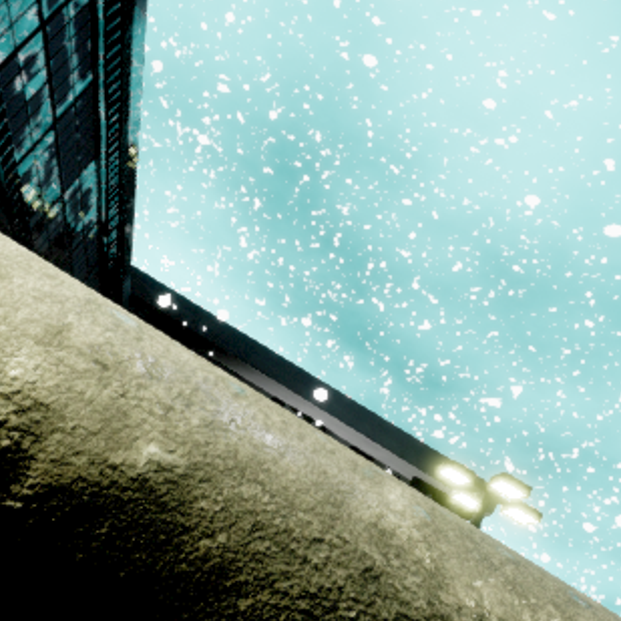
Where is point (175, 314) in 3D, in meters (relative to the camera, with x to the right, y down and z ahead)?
(-3.77, 0.14, 17.46)

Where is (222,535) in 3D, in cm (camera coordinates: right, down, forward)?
(-21, 53, 147)

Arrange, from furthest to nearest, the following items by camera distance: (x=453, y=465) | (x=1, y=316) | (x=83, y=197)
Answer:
(x=453, y=465), (x=83, y=197), (x=1, y=316)

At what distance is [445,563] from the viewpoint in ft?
5.50

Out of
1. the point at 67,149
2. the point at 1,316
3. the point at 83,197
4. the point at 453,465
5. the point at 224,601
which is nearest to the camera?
the point at 224,601

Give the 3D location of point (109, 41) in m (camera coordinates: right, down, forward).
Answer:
(-2.00, -2.64, 6.29)

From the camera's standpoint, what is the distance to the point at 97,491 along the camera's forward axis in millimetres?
1428

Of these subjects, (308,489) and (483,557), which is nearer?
(308,489)

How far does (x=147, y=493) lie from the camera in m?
1.45

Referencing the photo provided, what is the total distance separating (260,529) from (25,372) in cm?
69

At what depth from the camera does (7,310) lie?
1580mm

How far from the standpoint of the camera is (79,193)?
7.89m

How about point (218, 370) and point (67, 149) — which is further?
point (67, 149)

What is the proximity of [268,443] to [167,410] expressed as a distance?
282 mm

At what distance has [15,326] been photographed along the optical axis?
1553 mm

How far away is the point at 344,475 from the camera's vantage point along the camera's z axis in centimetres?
175

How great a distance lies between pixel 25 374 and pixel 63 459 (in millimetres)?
238

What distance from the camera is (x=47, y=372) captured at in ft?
4.97

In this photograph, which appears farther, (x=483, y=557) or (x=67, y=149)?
(x=67, y=149)

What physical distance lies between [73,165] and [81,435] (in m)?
6.56

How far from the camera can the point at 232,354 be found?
17.4m

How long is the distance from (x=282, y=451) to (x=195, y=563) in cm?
38

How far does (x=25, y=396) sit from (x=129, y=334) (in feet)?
1.24
